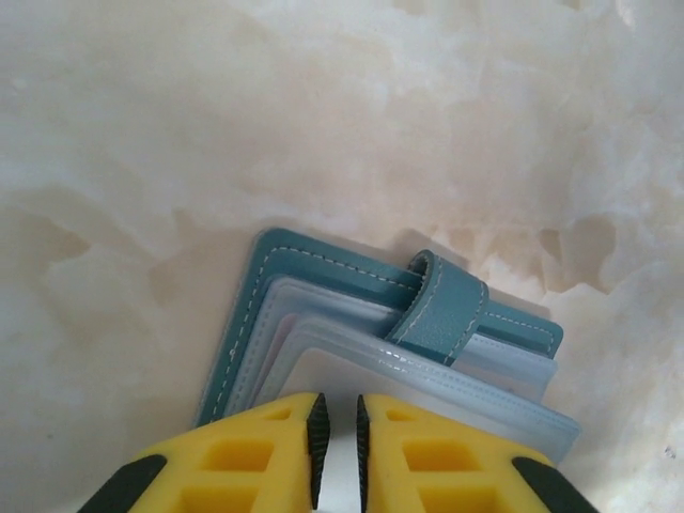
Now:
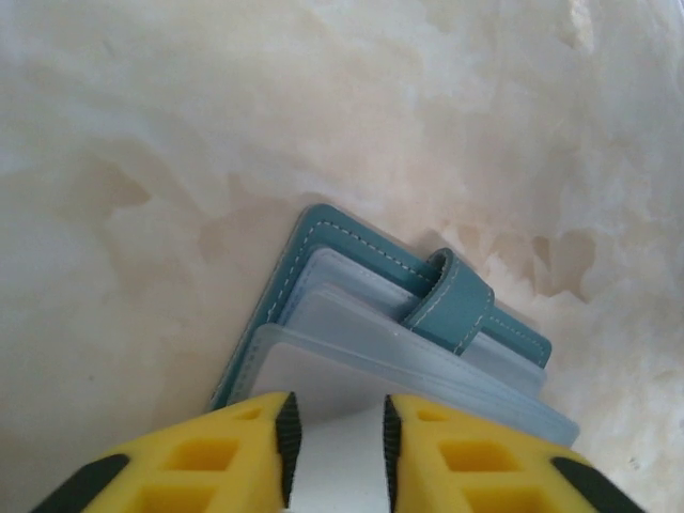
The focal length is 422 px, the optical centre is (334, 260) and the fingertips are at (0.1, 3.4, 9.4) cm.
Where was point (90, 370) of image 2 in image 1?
[48, 427]
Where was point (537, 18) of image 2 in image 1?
out of view
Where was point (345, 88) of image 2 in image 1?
[300, 97]
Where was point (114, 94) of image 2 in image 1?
[31, 141]
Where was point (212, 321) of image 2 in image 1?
[174, 365]
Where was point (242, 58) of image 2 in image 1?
[172, 81]
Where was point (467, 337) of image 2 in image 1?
[458, 344]
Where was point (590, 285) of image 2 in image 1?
[611, 274]
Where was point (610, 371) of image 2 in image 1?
[638, 361]
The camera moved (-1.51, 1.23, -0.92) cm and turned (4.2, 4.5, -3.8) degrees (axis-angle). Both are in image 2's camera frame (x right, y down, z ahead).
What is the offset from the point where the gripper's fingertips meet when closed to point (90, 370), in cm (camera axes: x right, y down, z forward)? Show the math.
Same point in image 1: (48, 427)
Lens distortion: small
Without the rotation = (48, 427) rotated by (-4.2, -4.5, 3.8) degrees = (-27, 453)
Parallax in x = -27 − 90 = -117 px
Pixels from centre = -27 − 334 = -361 px
Depth = (focal length × move right − pixels from centre × move ahead) / parallax = (422 × (-1.51) − (-361) × (-0.92)) / (-117) = (-637.22 − 332.12) / (-117) = -969.34 / (-117) = 8.3 cm
Right of the camera = (x − centre x) × depth / focal length = (90 − 334) × 8.3 / 422 = -4.8 cm
Down from the camera = (y − centre y) × depth / focal length = (370 − 260) × 8.3 / 422 = 2.2 cm
From the fingertips = (right, down, depth) − fingertips = (-4.8, 2.2, 8.3) − (0.1, 3.4, 9.4) = (-4.9, -1.2, -1.1) cm
Between the fingers? maybe
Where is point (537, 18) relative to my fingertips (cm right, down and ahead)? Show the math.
Same point in image 1: out of view, so can't triangulate
Estimated depth ≈ 13.0 cm
Right of the camera ≈ 6.3 cm
Down from the camera ≈ -7.6 cm
From the fingertips = (right, down, depth) − fingertips = (6.3, -7.6, 13.0) − (0.1, 3.4, 9.4) = (6.2, -11.0, 3.6) cm
Between the fingers? no
